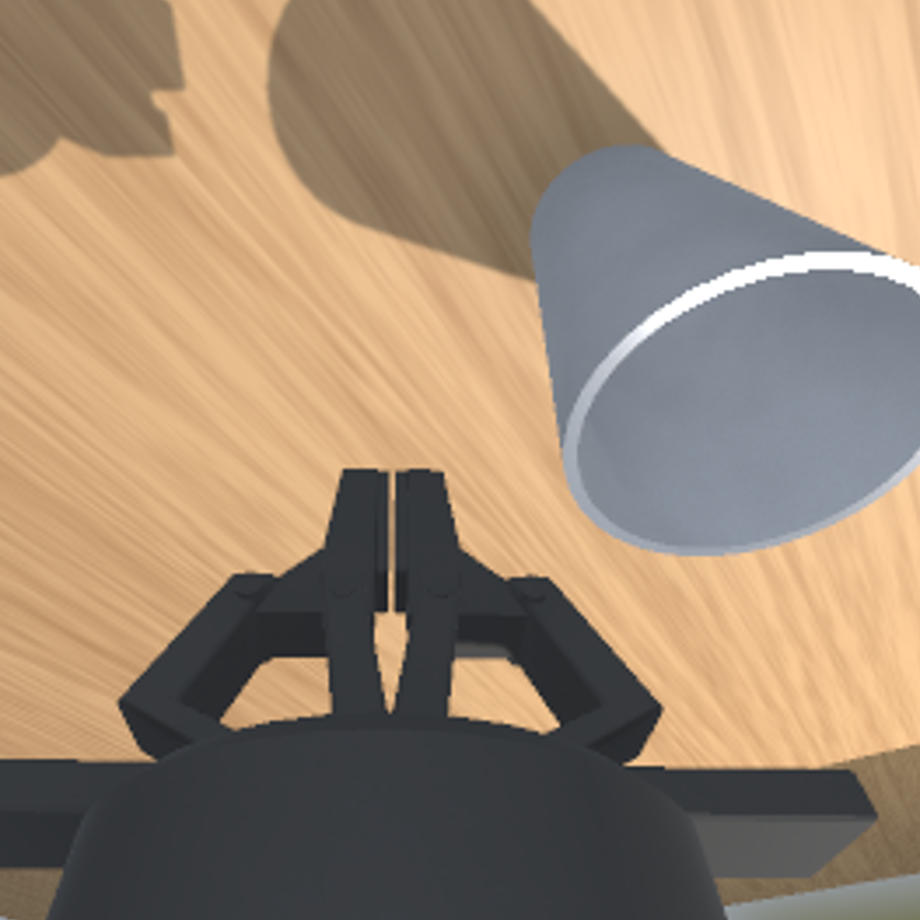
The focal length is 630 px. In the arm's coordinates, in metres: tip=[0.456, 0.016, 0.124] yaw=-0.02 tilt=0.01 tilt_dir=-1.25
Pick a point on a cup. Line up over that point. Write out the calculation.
Cup: at (743, 369)
Spot straight below the gripper: (393, 258)
Offset right in the image: about 0.100 m
Offset up in the image: about -0.005 m
Image right, in the arm's axes = (cos(yaw), sin(yaw)) = (cos(-0.02), sin(-0.02)) = (1.000, -0.020)
Image up, in the arm's axes = (-sin(yaw), cos(yaw)) = (0.020, 1.000)
Move = offset right * image right + offset up * image up = 0.100 * (1.000, -0.020) + (-0.005) * (0.020, 1.000) = (0.100, -0.007) m
Goal = tip + move = (0.456, 0.016) + (0.100, -0.007) = (0.556, 0.009) m
Distance to move = sqrt(0.100^2 + (-0.007)^2) = 0.100 m
Lined up already (within 0.02 m)? 0.100 >= 0.02, so no
